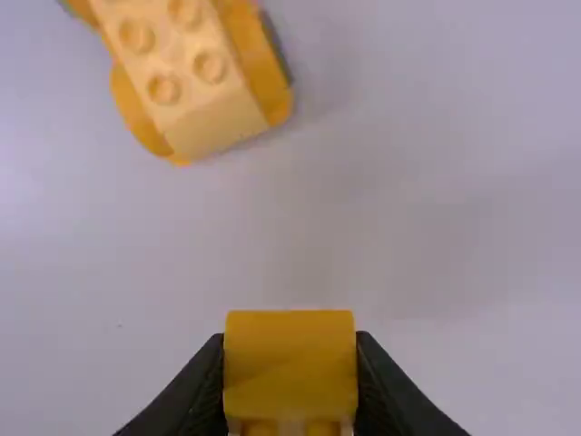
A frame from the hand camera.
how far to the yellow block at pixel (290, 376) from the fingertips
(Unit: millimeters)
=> 12 millimeters.
